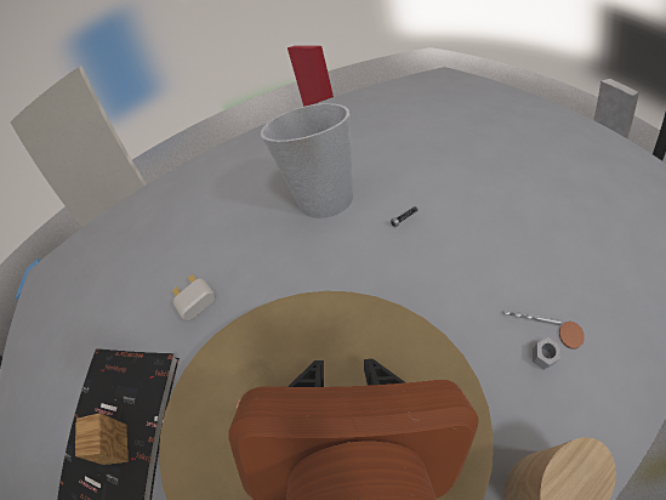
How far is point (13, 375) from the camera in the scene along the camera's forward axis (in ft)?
0.808

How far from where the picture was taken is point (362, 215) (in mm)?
320

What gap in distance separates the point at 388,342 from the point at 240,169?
0.371 m

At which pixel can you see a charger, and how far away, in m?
(193,299), 0.261 m

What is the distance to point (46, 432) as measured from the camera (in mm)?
185

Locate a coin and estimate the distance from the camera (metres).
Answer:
(571,335), 0.178 metres

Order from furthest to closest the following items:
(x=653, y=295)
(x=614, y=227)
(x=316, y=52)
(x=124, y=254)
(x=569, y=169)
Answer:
1. (x=316, y=52)
2. (x=124, y=254)
3. (x=569, y=169)
4. (x=614, y=227)
5. (x=653, y=295)

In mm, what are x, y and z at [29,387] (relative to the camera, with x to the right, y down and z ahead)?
(-415, 184, 230)

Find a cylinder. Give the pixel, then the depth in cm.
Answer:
(561,482), 8.2 cm

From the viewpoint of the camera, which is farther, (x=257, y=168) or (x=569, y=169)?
(x=257, y=168)

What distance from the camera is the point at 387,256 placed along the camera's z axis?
27.4cm

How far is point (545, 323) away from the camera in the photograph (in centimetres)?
19.4

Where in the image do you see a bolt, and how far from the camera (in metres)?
[403,216], 0.297 metres

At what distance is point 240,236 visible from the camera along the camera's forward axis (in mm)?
338

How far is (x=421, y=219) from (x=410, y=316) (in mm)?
126

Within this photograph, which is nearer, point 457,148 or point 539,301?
point 539,301

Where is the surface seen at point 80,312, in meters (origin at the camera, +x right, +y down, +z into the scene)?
(-0.349, 0.083, 0.308)

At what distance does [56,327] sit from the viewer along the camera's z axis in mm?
299

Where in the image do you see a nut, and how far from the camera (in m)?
(550, 348), 0.175 m

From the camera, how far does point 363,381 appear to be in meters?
0.195

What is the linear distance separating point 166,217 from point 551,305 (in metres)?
0.491

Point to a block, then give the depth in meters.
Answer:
[101,439], 0.146 meters

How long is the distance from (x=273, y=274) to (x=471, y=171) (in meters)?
0.265
